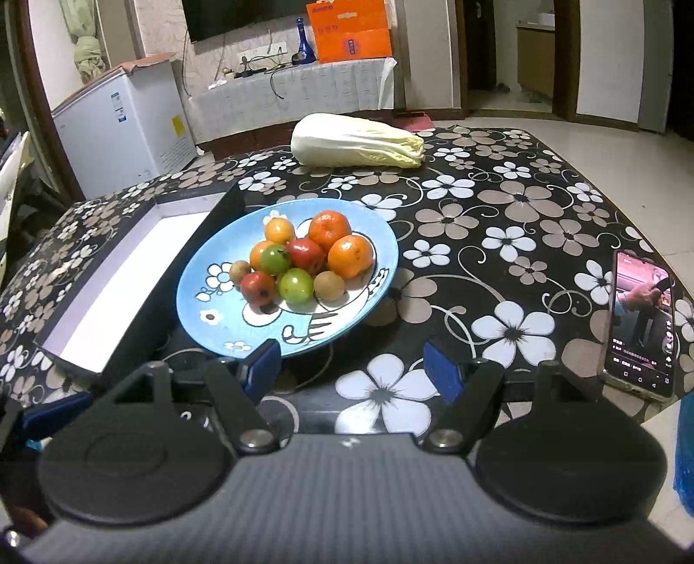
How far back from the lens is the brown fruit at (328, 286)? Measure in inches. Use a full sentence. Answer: The camera sees the brown fruit at (328, 286) at a depth of 10.3 in.
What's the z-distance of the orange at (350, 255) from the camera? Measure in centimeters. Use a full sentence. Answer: The depth of the orange at (350, 255) is 26.8 cm.
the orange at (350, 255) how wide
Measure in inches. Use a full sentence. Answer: For the orange at (350, 255), the width is 1.6 in.
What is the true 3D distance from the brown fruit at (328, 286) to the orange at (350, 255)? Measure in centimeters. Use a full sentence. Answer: Measured in 3D, the distance from the brown fruit at (328, 286) to the orange at (350, 255) is 3.2 cm.
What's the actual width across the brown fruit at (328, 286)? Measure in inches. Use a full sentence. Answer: The brown fruit at (328, 286) measures 1.0 in across.
